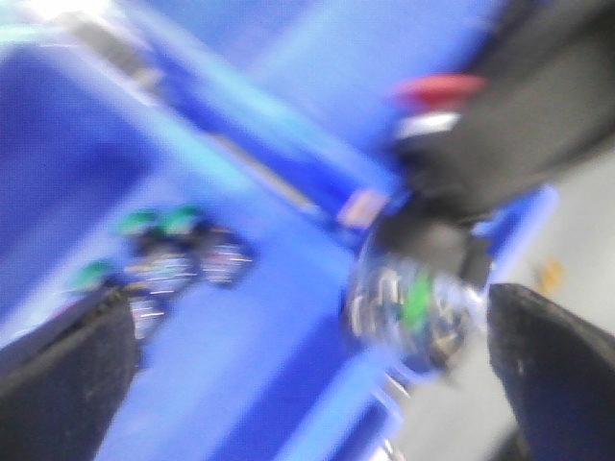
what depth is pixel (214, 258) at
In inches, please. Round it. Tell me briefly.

It's about 16 in away.

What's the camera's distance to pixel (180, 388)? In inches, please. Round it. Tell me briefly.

Looks like 15 in.

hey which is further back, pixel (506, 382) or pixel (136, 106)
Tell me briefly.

The farther one is pixel (136, 106).

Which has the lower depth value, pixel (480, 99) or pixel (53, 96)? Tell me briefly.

Pixel (480, 99), by the look of it.

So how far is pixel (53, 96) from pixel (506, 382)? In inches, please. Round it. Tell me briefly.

I get 15 in.

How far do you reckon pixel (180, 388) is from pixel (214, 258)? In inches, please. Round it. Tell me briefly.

4 in

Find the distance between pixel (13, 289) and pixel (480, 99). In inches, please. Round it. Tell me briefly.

Roughly 17 in.

